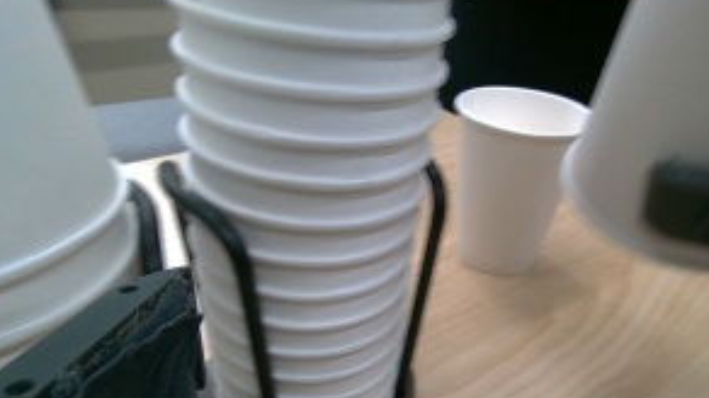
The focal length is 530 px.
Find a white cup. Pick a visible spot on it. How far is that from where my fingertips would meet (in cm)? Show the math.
Where the fingertips would meet: pixel (452, 312), depth ≈ 11.4 cm
White cup: pixel (496, 217), depth ≈ 34.5 cm
Forward = object depth − fingertip depth = 34.5 − 11.4 = 23.1 cm
Right of the fingertips ≈ 4.8 cm
Down from the fingertips ≈ -4.7 cm
Straight-line distance = √(forward² + right² + down²) = √(23.1² + 4.8² + (-4.7)²) = 24.1 cm
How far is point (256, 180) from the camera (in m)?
0.16
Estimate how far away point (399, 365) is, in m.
0.25
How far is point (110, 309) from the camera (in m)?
0.07
